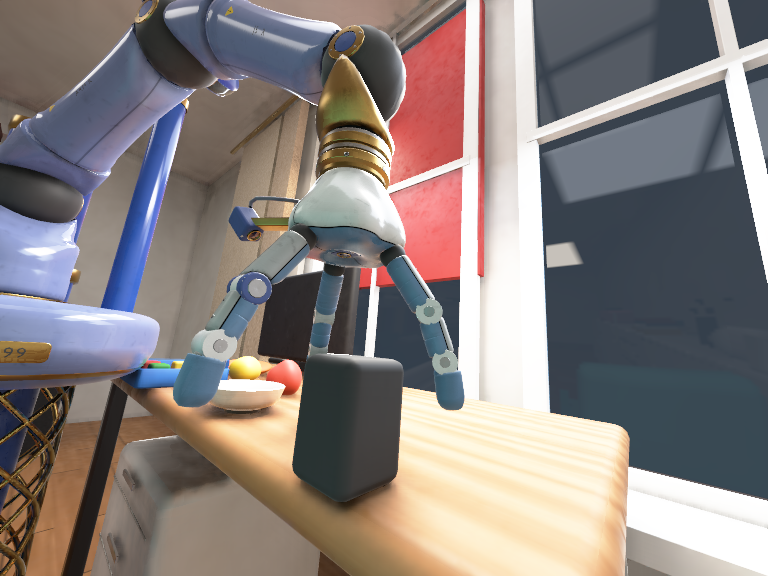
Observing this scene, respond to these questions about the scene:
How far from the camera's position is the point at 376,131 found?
0.219 metres

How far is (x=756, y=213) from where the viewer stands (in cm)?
61.8

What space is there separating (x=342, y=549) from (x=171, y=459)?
89.8 centimetres

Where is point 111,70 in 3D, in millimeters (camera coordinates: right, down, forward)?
(-350, -279, 369)

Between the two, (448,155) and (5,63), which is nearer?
(448,155)

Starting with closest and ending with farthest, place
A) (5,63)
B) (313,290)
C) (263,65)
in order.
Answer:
(263,65)
(313,290)
(5,63)

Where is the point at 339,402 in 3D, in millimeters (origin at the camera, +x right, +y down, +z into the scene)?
(-31, 80, 201)

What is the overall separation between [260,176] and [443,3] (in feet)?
4.867

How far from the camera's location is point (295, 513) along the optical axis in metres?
0.209

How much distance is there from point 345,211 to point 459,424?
39.2 cm

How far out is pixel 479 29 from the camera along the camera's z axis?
1.217 m

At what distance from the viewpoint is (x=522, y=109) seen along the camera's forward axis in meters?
1.007

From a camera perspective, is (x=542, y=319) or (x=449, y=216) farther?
(x=449, y=216)

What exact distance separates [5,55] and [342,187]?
11.884ft

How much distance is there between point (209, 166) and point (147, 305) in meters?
1.651

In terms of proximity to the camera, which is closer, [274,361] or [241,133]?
[274,361]

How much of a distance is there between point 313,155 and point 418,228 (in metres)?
1.150

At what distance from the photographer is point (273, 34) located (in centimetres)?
26.7

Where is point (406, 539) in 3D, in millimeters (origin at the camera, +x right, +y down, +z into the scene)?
(13, 143, 164)

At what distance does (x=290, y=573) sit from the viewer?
0.801 m

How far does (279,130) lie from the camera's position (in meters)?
2.039

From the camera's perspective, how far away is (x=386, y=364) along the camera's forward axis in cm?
22.9

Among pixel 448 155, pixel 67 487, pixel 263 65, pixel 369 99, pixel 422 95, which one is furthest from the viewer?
pixel 67 487
